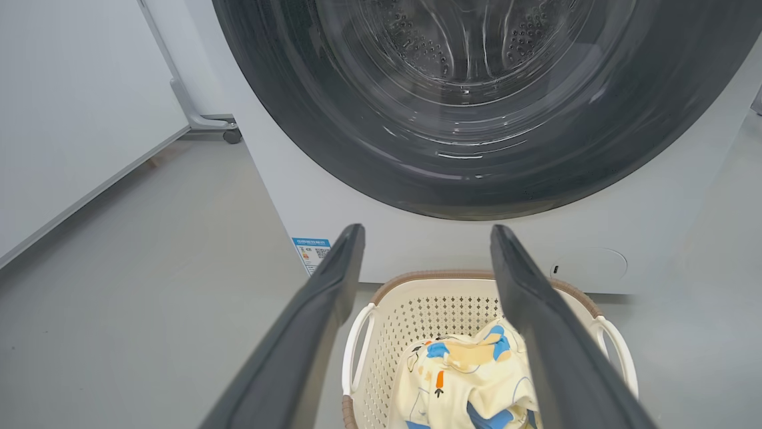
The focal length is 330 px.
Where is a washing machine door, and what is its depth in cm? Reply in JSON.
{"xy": [468, 87], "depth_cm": 38.1}
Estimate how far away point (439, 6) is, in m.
0.334
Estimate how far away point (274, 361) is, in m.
0.062
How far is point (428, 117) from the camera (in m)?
0.395
